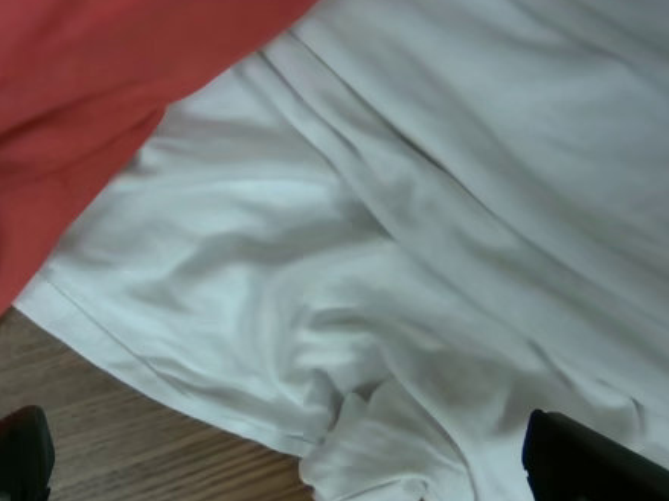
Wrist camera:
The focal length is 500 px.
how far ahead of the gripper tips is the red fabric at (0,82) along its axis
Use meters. about 0.099 m
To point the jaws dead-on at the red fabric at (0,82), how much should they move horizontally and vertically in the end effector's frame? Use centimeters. 10.0 cm left, 5.4 cm up
